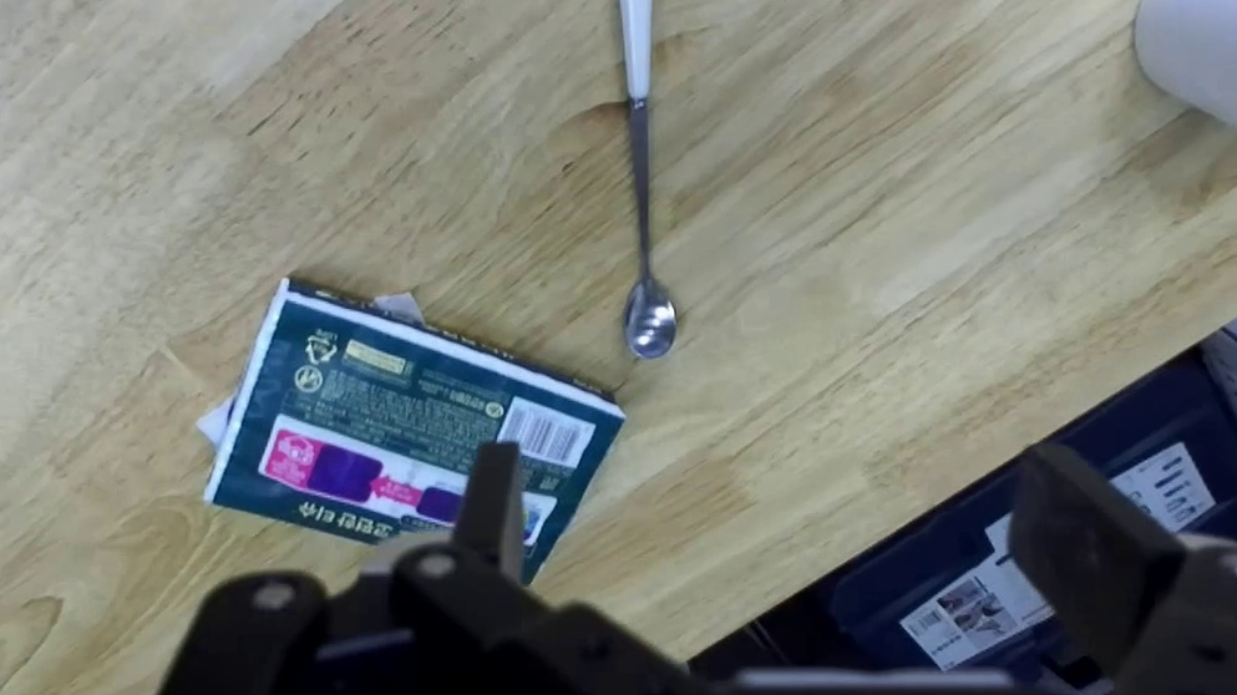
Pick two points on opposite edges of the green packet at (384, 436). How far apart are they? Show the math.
Physical size ≈ 15.8 cm
Edge pixels: (242, 387), (578, 503)
Size in pixels = √((578 − 242)² + (503 − 387)²) = 355 px
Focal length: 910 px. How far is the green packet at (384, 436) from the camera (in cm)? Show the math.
Depth = focal length × physical size ÷ size in pixels = 910 × 15.8 ÷ 355 = 40.5 cm
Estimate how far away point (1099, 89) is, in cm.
38.7
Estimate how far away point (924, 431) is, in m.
0.468
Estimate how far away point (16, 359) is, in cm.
39.3
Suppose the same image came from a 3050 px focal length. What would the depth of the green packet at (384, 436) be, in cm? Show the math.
Depth = focal length × physical size ÷ size in pixels = 3050 × 15.8 ÷ 355 = 135.7 cm
